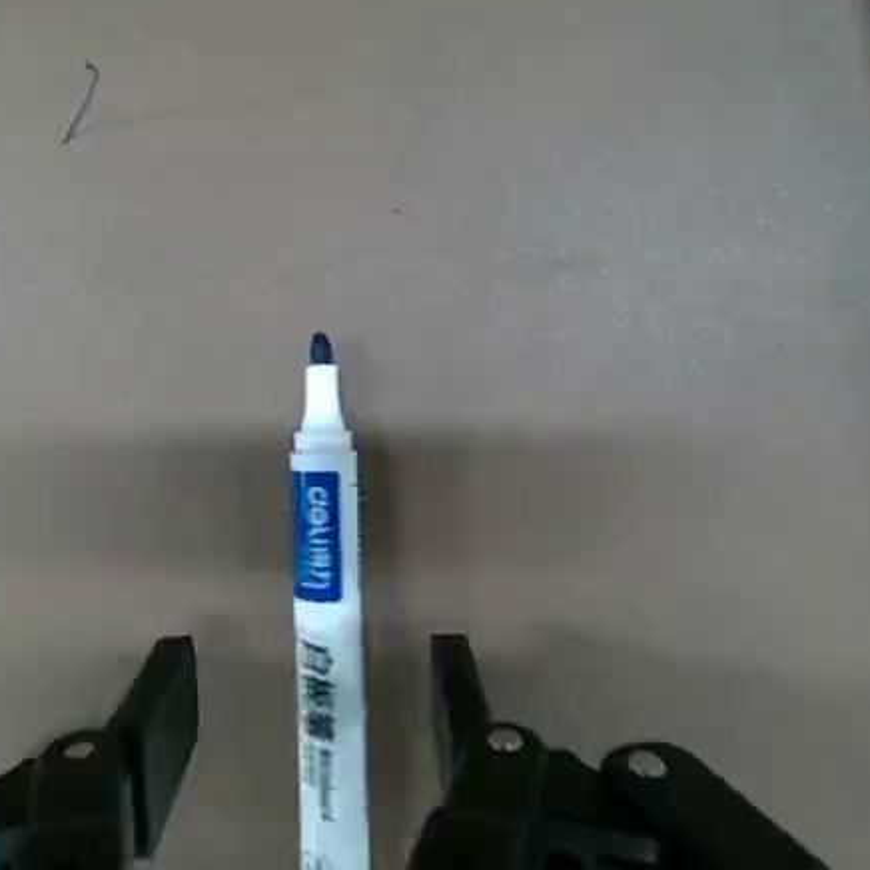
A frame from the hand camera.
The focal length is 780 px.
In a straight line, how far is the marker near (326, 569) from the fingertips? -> Roughly 2.0 cm
